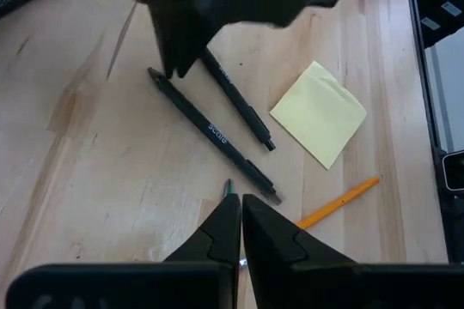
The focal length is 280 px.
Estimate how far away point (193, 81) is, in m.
0.23
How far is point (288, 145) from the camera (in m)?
0.25
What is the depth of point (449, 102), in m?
2.26
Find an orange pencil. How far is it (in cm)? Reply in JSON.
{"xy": [329, 209], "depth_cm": 24.1}
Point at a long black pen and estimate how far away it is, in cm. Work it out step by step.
Pixel: (245, 166)
Edge pixels: (149, 68), (280, 202)
Span in the image = sqrt((280 - 149)^2 + (202 - 68)^2) = 187 px
Real span ≈ 14.9 cm
Distance from the camera = focal length * real span / span in the image = 280 * 14.9 / 187 = 22.3 cm
